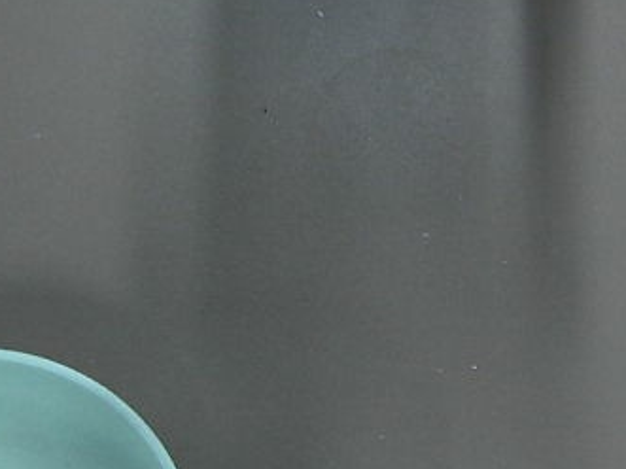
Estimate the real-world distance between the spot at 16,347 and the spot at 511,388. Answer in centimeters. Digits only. 18.2
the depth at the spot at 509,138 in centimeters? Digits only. 33.3
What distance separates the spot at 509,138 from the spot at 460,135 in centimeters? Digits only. 1.9
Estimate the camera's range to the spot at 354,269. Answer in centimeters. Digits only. 32.7
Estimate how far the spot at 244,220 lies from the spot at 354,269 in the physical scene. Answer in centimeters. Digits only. 4.5
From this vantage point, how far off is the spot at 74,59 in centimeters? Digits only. 34.7
